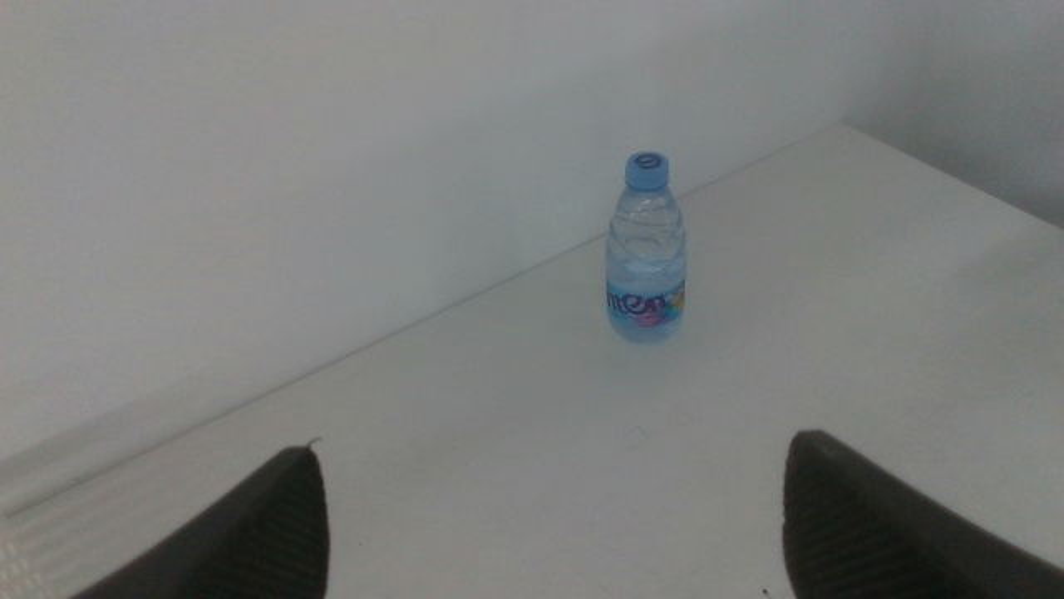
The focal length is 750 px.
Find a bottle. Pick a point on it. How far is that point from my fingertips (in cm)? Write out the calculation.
Where the fingertips would meet: at (563, 484), depth ≈ 11.9 cm
Bottle: at (649, 238), depth ≈ 56.5 cm
Forward = object depth − fingertip depth = 56.5 − 11.9 = 44.6 cm
Right of the fingertips ≈ 7.8 cm
Down from the fingertips ≈ -7.8 cm
Distance = √(forward² + right² + down²) = √(44.6² + 7.8² + (-7.8)²) = 45.9 cm
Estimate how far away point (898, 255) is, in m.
0.689
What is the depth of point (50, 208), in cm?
46.3
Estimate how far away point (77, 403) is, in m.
0.547
